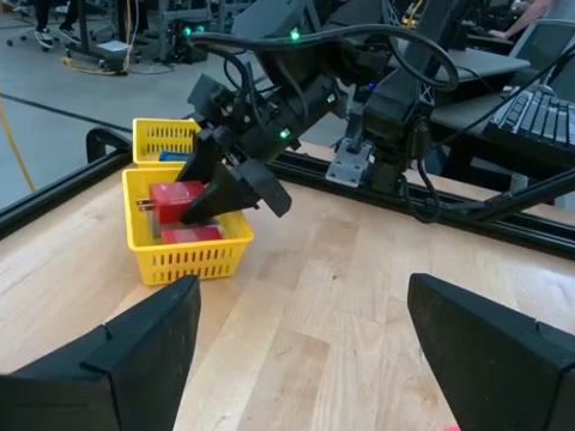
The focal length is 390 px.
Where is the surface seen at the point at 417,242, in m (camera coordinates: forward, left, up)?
(0.513, -0.168, -0.035)

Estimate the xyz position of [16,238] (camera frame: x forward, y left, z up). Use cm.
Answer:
(38.8, 28.4, -2.4)

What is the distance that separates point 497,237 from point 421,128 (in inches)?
7.51

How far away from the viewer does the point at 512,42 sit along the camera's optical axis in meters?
2.903

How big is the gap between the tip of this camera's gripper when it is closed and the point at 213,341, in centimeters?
24.3

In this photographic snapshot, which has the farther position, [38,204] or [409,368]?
[38,204]

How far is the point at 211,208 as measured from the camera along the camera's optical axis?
381 mm

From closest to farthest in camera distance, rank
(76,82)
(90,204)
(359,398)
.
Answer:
(359,398) < (90,204) < (76,82)

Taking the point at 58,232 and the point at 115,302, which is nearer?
the point at 115,302

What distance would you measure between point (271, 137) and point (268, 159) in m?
0.026

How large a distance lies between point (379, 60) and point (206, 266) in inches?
10.22

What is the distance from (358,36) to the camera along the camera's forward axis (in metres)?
0.355

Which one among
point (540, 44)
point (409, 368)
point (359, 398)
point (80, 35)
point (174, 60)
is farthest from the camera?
point (174, 60)

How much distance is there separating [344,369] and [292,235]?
191 millimetres

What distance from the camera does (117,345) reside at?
0.065 meters

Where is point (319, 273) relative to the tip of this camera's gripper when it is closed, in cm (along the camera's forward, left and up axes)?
(31.8, -3.0, -4.3)

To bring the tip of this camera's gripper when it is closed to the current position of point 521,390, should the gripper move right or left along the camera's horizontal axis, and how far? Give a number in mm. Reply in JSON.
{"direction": "right", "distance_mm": 36}

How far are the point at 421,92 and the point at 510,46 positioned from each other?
2975 mm

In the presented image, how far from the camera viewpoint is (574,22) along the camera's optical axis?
242.2 cm

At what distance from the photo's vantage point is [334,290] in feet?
1.340

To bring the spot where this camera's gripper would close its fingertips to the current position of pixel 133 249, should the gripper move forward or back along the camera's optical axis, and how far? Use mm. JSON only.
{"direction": "forward", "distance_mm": 209}

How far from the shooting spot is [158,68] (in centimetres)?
425.1

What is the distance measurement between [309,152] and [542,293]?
392 millimetres

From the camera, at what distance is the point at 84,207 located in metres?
0.455

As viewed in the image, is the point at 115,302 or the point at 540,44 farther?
the point at 540,44

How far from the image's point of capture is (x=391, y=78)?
0.500 metres

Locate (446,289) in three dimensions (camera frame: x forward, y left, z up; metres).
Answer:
(0.094, -0.037, -0.017)
